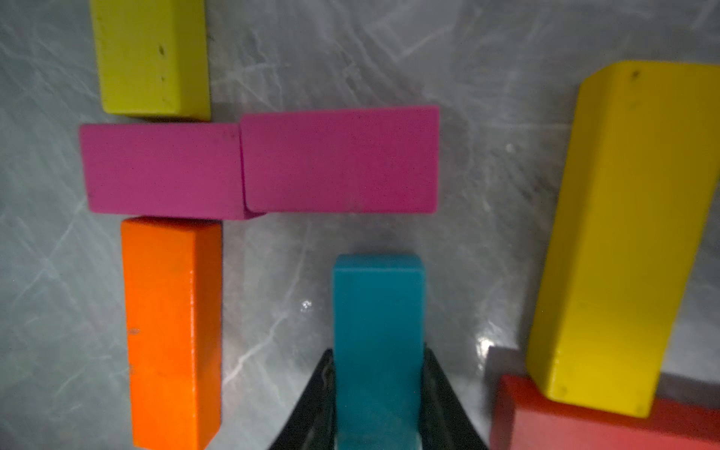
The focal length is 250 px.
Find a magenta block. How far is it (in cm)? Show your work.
Location: (346, 160)
Edge pixels: (244, 159), (437, 159)
Apparent size = 437 - 244 = 193 px
True size ≈ 5.9 cm
Depth = focal length · true size / apparent size = 250 · 5.9 / 193 = 7.6 cm
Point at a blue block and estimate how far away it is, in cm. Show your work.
Location: (378, 285)
Edge pixels: (334, 352), (423, 352)
Apparent size = 423 - 334 = 89 px
True size ≈ 2.8 cm
Depth = focal length · true size / apparent size = 250 · 2.8 / 89 = 7.9 cm
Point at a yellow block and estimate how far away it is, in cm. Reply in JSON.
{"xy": [151, 44], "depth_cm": 7.8}
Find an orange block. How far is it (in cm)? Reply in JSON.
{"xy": [171, 249], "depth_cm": 8.8}
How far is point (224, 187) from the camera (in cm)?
8.1
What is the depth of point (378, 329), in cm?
7.8
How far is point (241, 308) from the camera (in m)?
0.103
